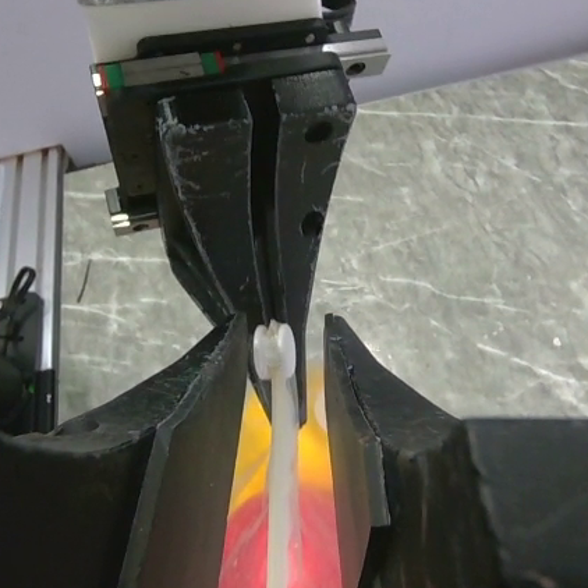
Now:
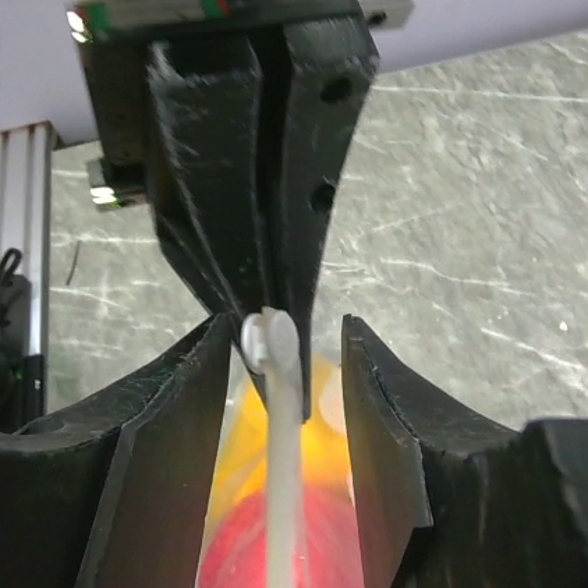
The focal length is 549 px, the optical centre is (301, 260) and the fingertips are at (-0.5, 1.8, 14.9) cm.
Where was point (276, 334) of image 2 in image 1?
[281, 344]
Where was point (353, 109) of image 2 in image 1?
[335, 147]
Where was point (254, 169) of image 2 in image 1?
[249, 200]
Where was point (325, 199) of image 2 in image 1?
[314, 226]
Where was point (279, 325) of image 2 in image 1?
[283, 336]
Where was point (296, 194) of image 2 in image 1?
[288, 221]
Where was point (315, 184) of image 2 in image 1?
[305, 212]
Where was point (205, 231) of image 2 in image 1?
[208, 255]
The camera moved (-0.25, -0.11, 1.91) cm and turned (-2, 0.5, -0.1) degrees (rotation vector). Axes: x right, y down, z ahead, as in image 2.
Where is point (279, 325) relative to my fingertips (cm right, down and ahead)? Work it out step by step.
Match in image 1: (283, 336)
Lens distortion: small
With the camera's turn undone = (283, 336) rotated by (2, -0.5, 0.1) degrees = (278, 317)
Disparity in y = 317 - 325 = -8 px, too small to triangulate
Estimated depth ~ 15.7 cm
Right of the camera = (x - centre x) * depth / focal length = (279 - 301) * 15.7 / 549 = -0.6 cm
Down from the camera = (y - centre y) * depth / focal length = (325 - 260) * 15.7 / 549 = 1.9 cm
Offset = (right, down, depth) - fingertips = (-0.6, 1.9, 15.7) - (-0.5, 1.8, 14.9) = (-0.1, 0.1, 0.8) cm
Between the fingers? yes
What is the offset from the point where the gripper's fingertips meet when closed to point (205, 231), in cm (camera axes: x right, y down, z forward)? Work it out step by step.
Match in image 1: (208, 255)
Lens distortion: small
With the camera's turn undone = (208, 255) rotated by (2, -0.5, 0.1) degrees = (203, 236)
Disparity in y = 236 - 231 = 5 px, too small to triangulate
Estimated depth ~ 14.2 cm
Right of the camera = (x - centre x) * depth / focal length = (205 - 301) * 14.2 / 549 = -2.5 cm
Down from the camera = (y - centre y) * depth / focal length = (231 - 260) * 14.2 / 549 = -0.8 cm
Offset = (right, down, depth) - fingertips = (-2.5, -0.8, 14.2) - (-0.5, 1.8, 14.9) = (-2.0, -2.6, -0.7) cm
Between the fingers? no
